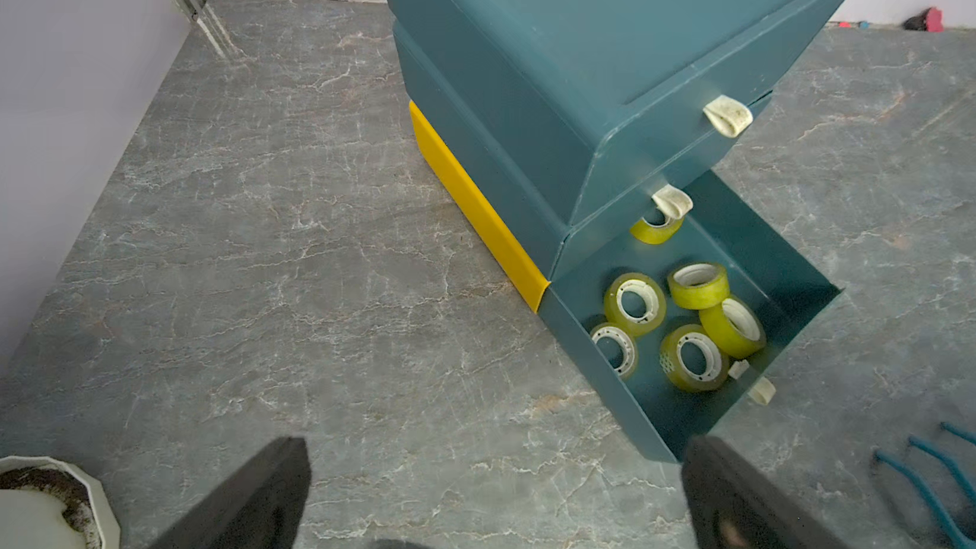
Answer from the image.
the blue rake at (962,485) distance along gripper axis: 11.4 cm.
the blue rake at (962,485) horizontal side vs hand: Right.
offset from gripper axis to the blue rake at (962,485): Right 33.7 cm / down 19.1 cm.
